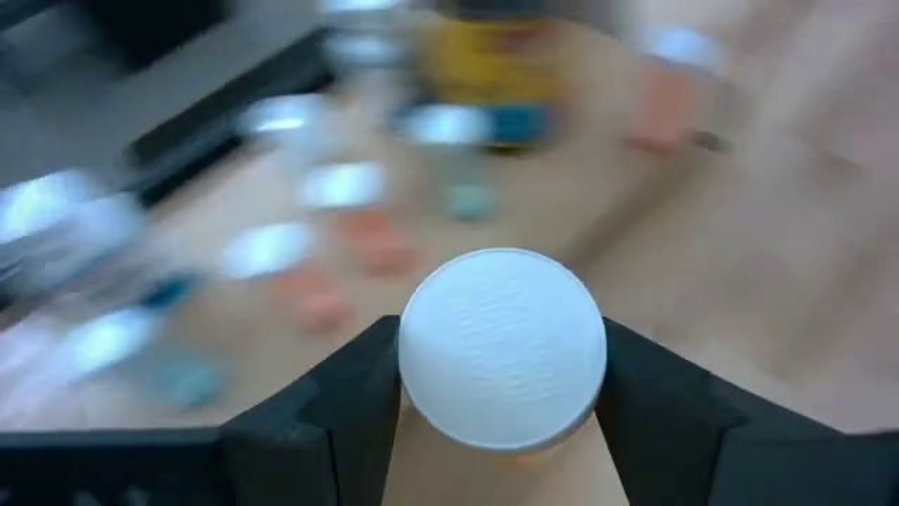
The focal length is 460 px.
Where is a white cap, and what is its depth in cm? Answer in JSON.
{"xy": [502, 367], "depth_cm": 9.5}
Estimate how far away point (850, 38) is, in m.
0.323
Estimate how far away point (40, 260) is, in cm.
20.3
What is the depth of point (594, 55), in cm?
29.7
